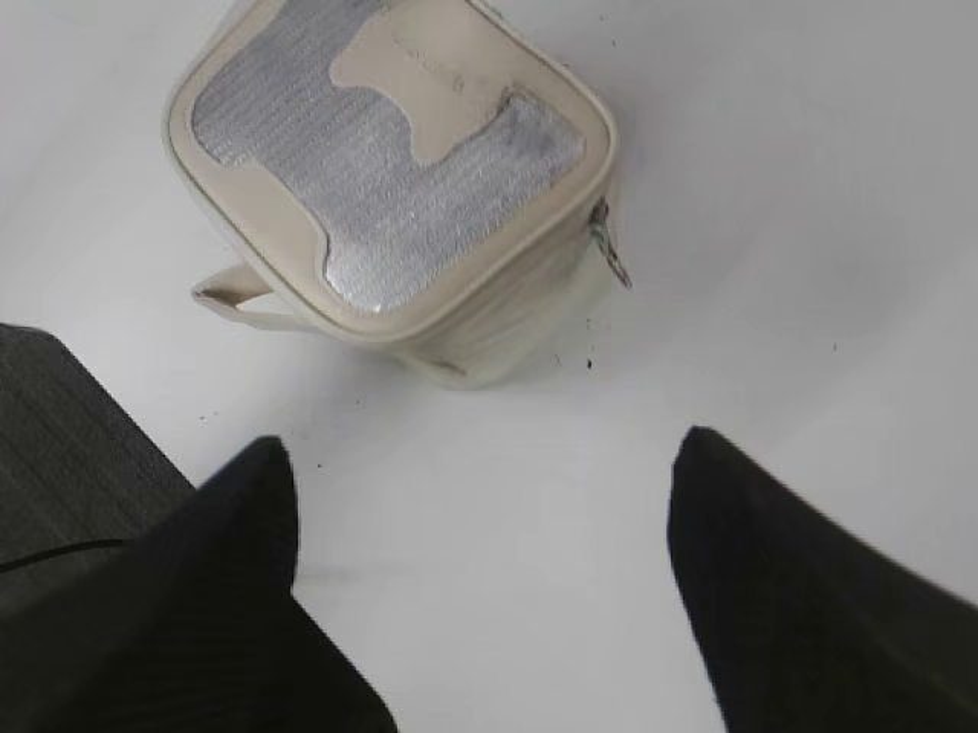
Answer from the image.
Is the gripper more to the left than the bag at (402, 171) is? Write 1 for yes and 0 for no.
0
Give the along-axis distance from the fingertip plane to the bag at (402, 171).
Around 17.9 cm.
